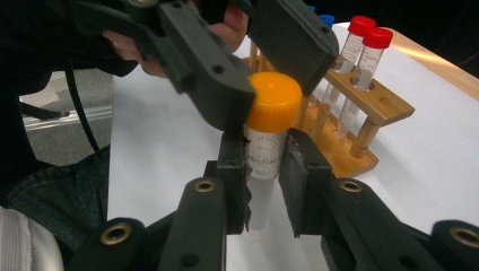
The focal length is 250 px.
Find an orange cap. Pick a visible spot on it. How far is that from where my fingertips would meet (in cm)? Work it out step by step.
Where the fingertips would meet: at (258, 149), depth ≈ 11.2 cm
Orange cap: at (271, 115), depth ≈ 6.5 cm
Forward = object depth - fingertip depth = 6.5 - 11.2 = -4.7 cm
Right of the fingertips ≈ 0.0 cm
Down from the fingertips ≈ -1.2 cm
Total distance = √(forward² + right² + down²) = √((-4.7)² + 0.0² + (-1.2)²) = 4.9 cm
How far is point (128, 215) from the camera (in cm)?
22.7
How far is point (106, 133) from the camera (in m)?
1.138
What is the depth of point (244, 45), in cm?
45.3
